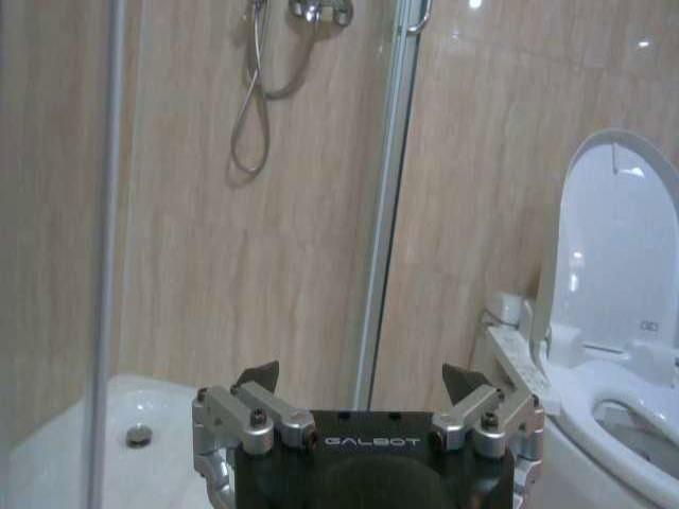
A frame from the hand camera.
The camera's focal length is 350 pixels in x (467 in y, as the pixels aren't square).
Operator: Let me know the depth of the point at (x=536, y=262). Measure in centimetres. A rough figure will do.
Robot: 117 centimetres
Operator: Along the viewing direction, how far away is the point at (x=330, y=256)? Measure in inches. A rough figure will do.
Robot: 45 inches
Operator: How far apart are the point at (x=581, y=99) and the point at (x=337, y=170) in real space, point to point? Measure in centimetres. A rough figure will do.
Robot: 83 centimetres
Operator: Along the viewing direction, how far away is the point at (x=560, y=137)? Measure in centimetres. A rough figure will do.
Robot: 115 centimetres
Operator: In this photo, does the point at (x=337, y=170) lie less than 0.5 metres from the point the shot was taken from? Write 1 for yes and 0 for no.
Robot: 0
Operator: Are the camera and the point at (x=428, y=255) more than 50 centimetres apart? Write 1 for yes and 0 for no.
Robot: 1
